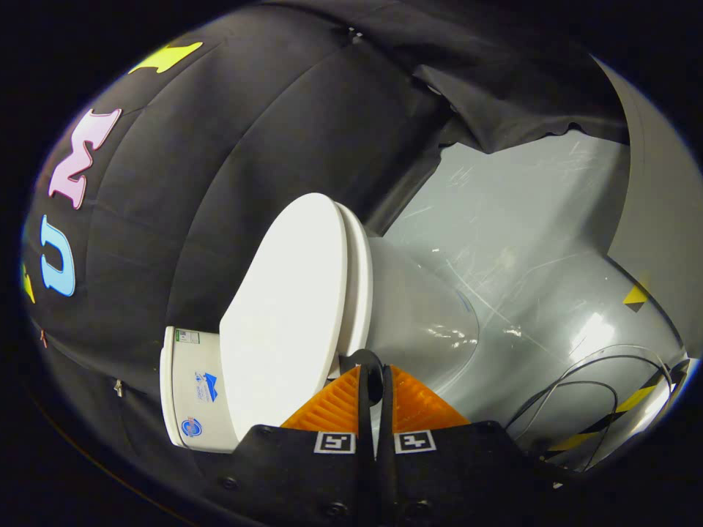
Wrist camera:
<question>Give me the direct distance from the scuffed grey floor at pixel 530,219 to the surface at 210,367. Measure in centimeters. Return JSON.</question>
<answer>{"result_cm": 75.5}</answer>
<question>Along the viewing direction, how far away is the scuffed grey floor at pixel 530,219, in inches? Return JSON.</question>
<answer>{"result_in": 14.2}</answer>
